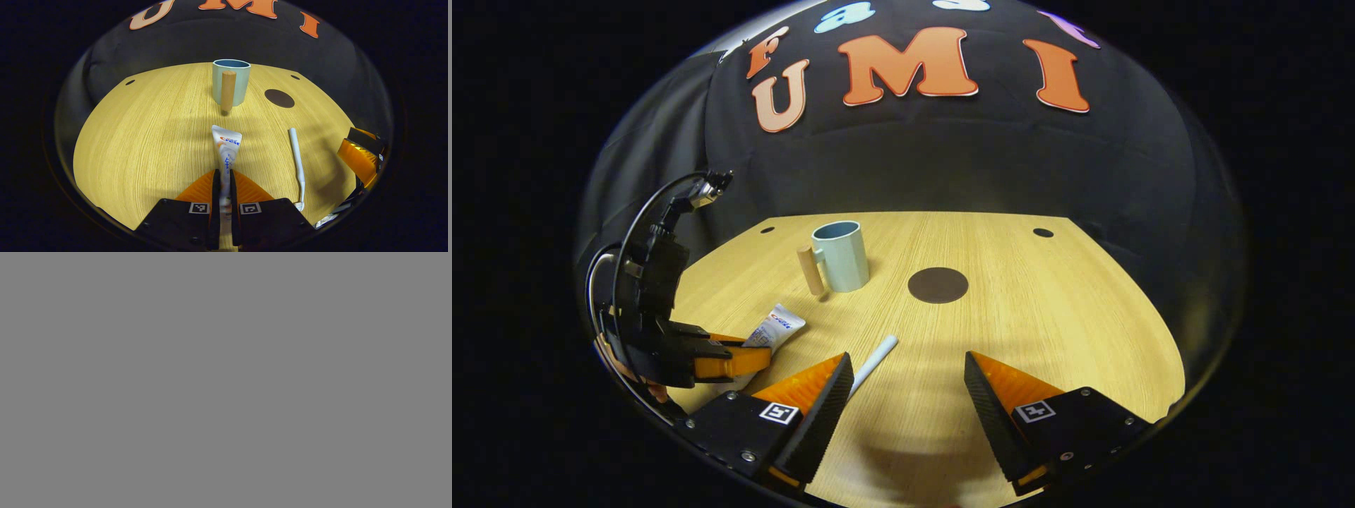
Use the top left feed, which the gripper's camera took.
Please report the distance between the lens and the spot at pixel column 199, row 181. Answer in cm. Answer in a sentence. I'd estimate 10.6 cm.
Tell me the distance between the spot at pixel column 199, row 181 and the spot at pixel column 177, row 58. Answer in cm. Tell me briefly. Estimated: 47.5 cm.
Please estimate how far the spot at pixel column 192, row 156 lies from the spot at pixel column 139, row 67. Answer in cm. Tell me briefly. Straight line: 51.9 cm.
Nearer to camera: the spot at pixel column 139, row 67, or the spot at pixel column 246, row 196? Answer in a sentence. The spot at pixel column 246, row 196 is in front.
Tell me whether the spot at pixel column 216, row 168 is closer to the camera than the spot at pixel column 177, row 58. Yep.
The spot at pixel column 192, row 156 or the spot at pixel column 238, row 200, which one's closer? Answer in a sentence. The nearer one is the spot at pixel column 238, row 200.
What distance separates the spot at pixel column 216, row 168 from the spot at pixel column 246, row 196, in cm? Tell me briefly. About 7.4 cm, straight-line.
